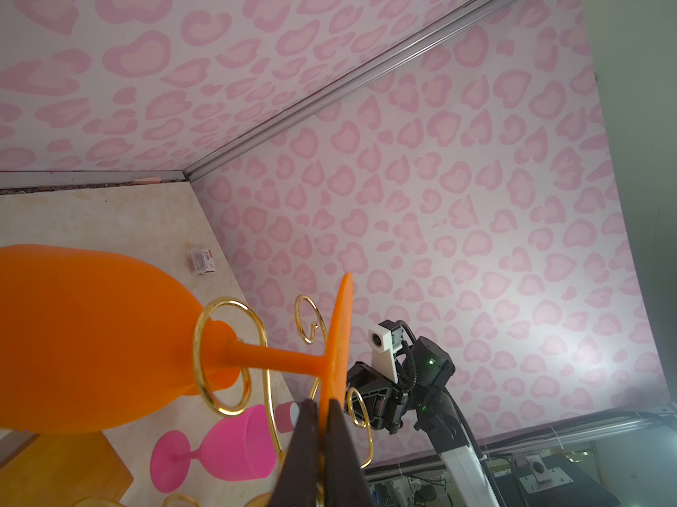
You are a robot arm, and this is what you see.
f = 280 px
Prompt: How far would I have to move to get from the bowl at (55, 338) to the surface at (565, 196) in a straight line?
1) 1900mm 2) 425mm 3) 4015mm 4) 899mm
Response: 4

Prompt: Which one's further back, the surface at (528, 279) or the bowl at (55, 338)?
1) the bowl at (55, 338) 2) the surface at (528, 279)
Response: 2

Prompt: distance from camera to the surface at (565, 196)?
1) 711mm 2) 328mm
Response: 1

